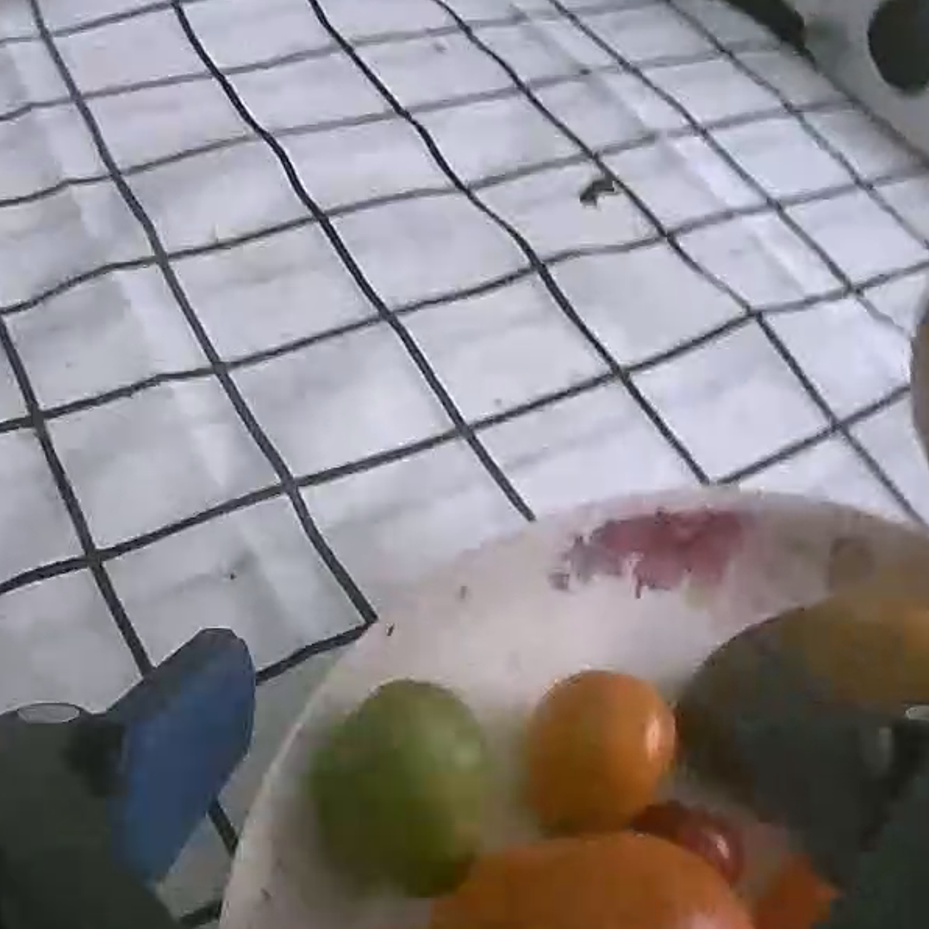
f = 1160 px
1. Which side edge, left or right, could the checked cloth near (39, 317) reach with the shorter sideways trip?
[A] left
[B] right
A
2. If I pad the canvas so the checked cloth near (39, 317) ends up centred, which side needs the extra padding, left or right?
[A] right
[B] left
B
